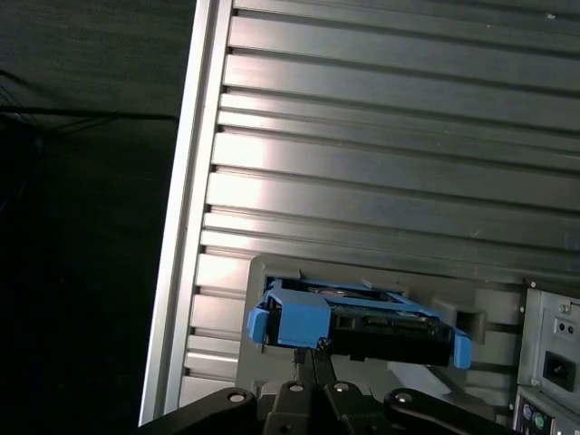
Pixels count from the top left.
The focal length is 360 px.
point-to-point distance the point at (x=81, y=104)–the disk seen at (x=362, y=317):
1303 mm
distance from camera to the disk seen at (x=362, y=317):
193 mm
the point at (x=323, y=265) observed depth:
341 mm
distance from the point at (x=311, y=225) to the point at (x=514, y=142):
217 mm
